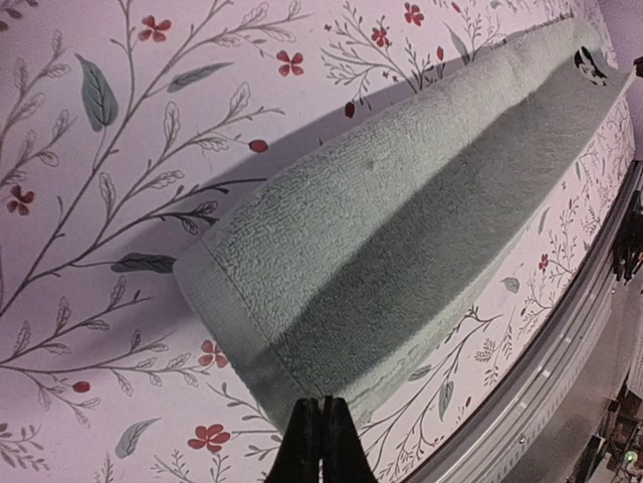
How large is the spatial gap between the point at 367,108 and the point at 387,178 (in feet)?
0.12

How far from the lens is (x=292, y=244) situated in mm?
145

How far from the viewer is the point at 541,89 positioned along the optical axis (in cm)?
23.5

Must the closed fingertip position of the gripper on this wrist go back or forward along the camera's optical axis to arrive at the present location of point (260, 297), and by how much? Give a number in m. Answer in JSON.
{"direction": "forward", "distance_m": 0.046}

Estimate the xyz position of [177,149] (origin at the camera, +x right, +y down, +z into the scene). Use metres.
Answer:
(-0.055, -0.034, 0.124)

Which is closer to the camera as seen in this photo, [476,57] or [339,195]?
[339,195]

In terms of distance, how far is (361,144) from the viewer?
15.4 cm

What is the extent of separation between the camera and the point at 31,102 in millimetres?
94

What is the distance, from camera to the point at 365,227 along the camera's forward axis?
157 millimetres

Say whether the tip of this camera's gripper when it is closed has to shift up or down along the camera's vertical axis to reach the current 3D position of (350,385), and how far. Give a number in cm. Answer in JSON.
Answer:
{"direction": "down", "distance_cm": 1.9}

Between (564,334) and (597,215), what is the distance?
0.15 metres

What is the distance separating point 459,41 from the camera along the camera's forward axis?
0.19m

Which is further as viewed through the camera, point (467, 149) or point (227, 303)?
point (467, 149)

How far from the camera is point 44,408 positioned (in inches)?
4.06

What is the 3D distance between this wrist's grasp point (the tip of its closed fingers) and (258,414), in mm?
71

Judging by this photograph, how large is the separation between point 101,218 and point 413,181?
14.4 cm

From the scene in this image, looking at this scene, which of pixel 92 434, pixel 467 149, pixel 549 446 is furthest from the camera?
pixel 549 446

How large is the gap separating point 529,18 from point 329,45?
0.24 metres

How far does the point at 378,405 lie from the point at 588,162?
0.35m

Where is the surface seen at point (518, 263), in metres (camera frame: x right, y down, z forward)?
(0.156, 0.021, 0.235)

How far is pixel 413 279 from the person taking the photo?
16.6 centimetres

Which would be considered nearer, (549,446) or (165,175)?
(165,175)

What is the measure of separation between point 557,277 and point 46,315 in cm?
37.9

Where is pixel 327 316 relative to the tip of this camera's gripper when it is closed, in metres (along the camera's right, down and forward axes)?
(0.004, -0.017, 0.055)

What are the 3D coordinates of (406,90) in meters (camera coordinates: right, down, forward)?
(0.048, -0.080, 0.171)

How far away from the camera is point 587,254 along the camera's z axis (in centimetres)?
31.6

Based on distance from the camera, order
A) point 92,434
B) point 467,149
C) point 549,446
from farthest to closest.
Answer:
point 549,446, point 467,149, point 92,434
